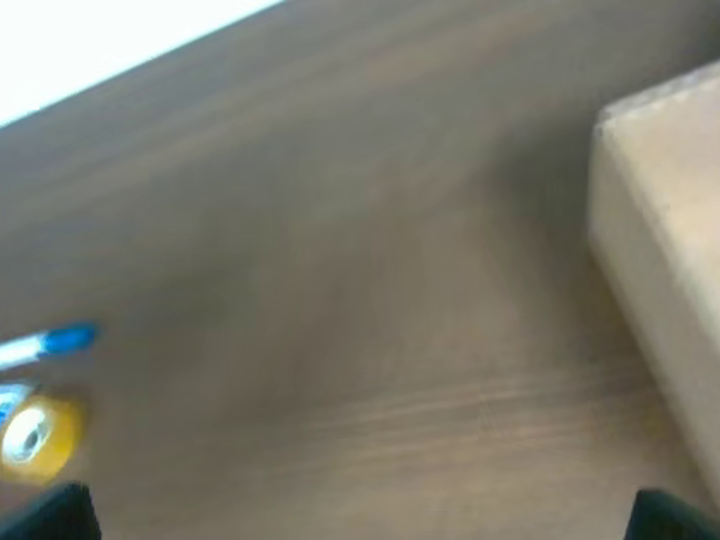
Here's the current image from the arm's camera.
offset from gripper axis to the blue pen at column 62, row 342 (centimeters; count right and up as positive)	-23.0, -12.7
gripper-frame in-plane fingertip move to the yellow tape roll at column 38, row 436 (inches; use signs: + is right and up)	-9.0, -6.7
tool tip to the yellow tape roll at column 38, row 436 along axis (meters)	0.239
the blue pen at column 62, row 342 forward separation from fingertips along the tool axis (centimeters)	29.7
